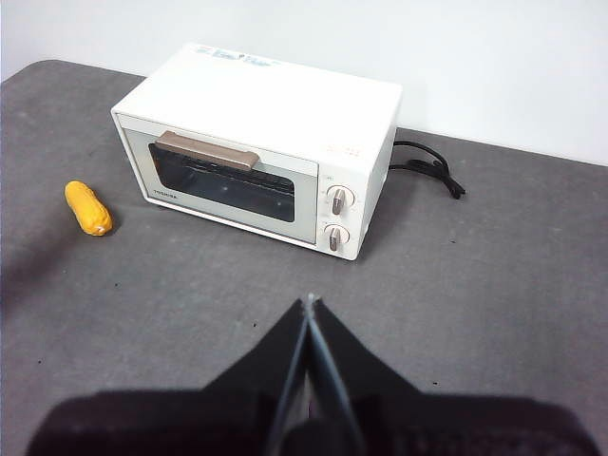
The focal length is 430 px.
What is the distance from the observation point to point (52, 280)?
63.2cm

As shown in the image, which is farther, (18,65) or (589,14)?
(18,65)

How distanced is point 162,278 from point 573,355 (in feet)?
1.936

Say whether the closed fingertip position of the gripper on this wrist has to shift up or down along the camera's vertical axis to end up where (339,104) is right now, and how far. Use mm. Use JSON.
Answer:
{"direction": "up", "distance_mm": 199}

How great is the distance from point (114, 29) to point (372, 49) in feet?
1.889

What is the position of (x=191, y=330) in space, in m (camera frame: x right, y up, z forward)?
(-0.165, -0.142, 0.589)

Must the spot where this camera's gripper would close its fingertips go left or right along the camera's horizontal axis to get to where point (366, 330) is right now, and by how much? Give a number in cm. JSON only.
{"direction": "right", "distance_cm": 7.7}

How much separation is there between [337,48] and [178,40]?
35.2 cm

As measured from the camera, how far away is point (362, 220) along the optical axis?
1.902 ft

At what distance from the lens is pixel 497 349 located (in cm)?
59.0

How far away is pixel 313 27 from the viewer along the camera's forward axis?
81.9 centimetres

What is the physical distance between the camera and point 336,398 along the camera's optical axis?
88mm

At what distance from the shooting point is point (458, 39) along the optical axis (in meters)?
0.762

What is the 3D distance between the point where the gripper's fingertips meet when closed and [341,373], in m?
0.048

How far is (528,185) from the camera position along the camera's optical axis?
0.813 meters

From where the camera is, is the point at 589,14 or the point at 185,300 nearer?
the point at 185,300

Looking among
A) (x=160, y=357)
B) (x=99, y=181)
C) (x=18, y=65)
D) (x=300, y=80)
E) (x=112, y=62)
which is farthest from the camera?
(x=18, y=65)

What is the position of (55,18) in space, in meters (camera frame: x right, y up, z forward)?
(-0.582, 0.473, 0.972)

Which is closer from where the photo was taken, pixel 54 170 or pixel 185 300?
pixel 185 300

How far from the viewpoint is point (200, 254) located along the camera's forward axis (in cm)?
67.5

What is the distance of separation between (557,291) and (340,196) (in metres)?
0.381

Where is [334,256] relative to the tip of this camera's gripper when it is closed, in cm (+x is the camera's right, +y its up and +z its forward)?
(3.7, -2.3, 55.1)

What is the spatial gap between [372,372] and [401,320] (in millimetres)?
550

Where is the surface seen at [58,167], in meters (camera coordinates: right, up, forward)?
(-0.466, 0.109, 0.792)

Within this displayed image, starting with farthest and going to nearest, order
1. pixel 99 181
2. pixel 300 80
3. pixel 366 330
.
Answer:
pixel 99 181 → pixel 300 80 → pixel 366 330

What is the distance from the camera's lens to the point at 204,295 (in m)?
0.625

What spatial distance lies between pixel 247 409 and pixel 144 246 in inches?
26.65
